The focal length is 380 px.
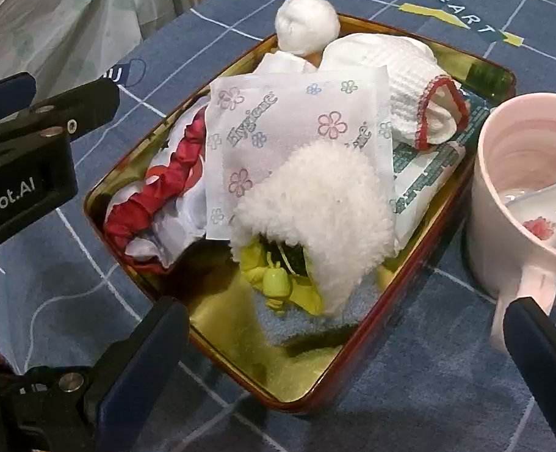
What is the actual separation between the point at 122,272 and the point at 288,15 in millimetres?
199

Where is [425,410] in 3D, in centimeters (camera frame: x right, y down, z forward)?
(6.6, 9.0, 15.4)

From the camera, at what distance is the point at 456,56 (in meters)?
0.212

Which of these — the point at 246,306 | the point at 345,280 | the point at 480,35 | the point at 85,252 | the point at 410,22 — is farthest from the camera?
the point at 410,22

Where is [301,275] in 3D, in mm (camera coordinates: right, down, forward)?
(9, 20, 150)

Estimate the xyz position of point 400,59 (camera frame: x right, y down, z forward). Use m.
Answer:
(0.062, -0.087, 0.174)

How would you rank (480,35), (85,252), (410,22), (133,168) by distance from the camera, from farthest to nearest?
(410,22), (480,35), (85,252), (133,168)

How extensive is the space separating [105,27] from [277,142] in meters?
0.683

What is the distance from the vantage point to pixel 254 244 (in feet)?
0.503

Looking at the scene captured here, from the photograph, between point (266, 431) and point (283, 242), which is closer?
point (283, 242)

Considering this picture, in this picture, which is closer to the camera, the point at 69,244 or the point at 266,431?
the point at 266,431

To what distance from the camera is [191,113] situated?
0.227 metres

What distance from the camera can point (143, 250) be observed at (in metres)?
0.191

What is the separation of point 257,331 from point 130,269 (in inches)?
2.91

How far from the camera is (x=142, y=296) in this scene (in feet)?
0.741

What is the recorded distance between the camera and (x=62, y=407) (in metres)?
0.062

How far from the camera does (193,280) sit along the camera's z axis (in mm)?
217

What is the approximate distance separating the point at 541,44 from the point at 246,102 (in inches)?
11.72

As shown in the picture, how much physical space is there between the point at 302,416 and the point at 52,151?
156 mm

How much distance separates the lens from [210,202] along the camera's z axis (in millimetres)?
195

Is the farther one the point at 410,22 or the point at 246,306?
the point at 410,22

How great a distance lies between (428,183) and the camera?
0.617 feet

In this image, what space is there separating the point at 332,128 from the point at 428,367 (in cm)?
12.7
